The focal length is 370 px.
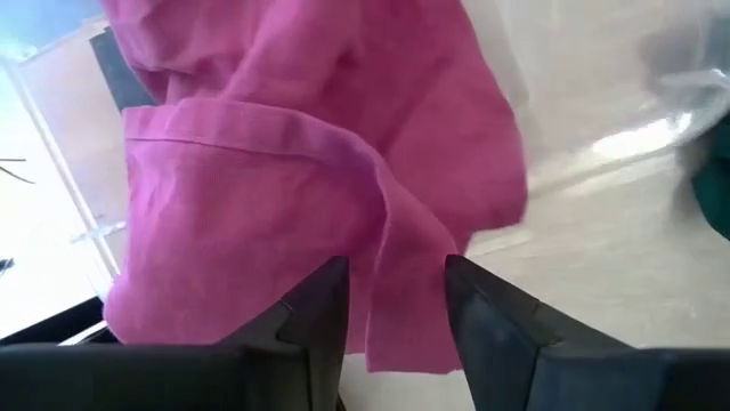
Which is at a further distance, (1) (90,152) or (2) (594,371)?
(1) (90,152)

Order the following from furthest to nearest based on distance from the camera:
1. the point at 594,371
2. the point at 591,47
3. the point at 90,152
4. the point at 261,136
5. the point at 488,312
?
the point at 90,152, the point at 591,47, the point at 261,136, the point at 488,312, the point at 594,371

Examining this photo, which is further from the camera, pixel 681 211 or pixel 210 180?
pixel 681 211

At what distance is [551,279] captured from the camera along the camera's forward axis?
0.274 m

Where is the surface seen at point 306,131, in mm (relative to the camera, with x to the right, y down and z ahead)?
(-19, -24, 114)

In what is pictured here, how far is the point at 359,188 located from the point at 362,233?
0.046ft

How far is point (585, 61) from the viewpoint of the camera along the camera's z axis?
24.6cm

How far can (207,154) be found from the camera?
0.379ft

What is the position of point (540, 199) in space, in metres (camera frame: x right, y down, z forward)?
(0.125, -0.007, 0.266)

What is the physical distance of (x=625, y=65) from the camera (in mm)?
242

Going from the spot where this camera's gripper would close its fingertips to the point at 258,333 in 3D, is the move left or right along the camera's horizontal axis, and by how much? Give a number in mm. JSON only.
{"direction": "left", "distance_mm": 28}

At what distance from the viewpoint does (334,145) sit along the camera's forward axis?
0.373 feet

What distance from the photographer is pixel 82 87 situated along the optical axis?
31.9cm

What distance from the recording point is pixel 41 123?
333 millimetres

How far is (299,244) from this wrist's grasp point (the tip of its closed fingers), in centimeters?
3.4

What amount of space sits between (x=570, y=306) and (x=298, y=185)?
9.80 inches

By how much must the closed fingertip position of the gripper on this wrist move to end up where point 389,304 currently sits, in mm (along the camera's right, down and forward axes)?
(-3, 10, 3)

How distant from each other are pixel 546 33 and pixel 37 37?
0.416 metres

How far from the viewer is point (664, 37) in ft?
0.772

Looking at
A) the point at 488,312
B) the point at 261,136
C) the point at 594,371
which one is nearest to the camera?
the point at 594,371

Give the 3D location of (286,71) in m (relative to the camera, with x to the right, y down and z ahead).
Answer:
(-0.027, -0.046, 0.123)

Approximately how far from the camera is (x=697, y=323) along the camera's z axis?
0.261 metres

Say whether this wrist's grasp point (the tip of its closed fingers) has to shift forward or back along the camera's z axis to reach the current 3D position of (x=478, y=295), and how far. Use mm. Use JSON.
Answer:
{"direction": "back", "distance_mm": 29}

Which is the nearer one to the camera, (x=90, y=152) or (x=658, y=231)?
(x=658, y=231)

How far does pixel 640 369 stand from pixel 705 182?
0.286 metres

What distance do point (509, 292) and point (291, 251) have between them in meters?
0.067

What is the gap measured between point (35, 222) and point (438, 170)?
406mm
